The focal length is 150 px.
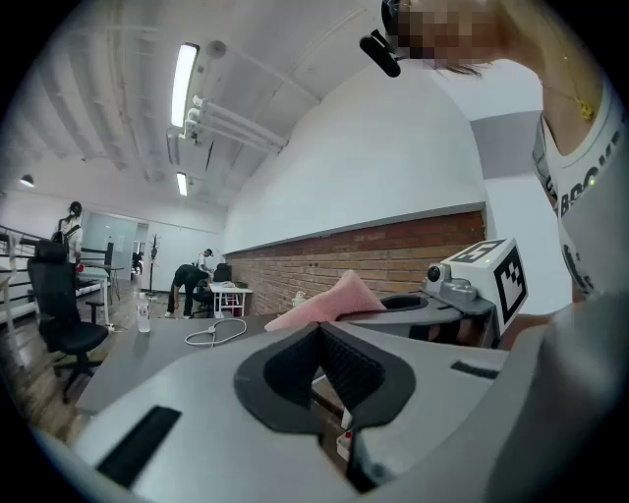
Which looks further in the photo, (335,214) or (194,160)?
(194,160)

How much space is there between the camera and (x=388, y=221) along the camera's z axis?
75.7 cm

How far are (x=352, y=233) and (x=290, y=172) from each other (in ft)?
3.690

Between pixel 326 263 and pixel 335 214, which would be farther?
pixel 326 263

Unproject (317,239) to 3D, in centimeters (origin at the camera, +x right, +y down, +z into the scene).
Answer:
(3.0, -8.6, 126.4)

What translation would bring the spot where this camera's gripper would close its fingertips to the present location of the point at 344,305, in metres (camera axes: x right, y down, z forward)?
(0.017, -0.006, 0.009)

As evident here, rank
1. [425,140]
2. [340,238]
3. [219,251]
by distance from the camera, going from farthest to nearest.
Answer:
[219,251] > [340,238] > [425,140]

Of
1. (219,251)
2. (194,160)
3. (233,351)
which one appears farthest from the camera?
(219,251)

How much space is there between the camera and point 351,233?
3.337 ft

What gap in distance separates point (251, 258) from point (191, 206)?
12.485 ft

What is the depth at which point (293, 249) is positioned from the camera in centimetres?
153.3

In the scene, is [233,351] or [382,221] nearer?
[233,351]

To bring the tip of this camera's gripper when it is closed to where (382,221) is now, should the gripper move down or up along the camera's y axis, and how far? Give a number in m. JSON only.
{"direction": "up", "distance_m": 0.207}

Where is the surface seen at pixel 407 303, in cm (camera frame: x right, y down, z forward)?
(10.2, 5.9, 14.3)

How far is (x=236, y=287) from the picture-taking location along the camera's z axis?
8.090ft

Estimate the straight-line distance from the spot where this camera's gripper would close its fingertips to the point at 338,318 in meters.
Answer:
0.016

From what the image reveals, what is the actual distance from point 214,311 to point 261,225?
1.883 meters

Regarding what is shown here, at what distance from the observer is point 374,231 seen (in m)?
0.885

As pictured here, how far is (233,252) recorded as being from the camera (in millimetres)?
3491

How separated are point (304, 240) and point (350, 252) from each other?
1.803 ft

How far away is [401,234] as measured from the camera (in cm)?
75.9

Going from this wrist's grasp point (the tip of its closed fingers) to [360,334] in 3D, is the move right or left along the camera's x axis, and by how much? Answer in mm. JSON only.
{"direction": "right", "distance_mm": 21}

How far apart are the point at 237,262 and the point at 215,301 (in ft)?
3.532

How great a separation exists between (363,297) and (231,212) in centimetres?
476.1

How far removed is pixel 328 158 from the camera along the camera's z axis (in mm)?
1130

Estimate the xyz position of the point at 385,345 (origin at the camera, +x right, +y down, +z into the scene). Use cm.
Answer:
(3.7, 5.0, 6.5)

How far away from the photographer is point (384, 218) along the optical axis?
733 mm
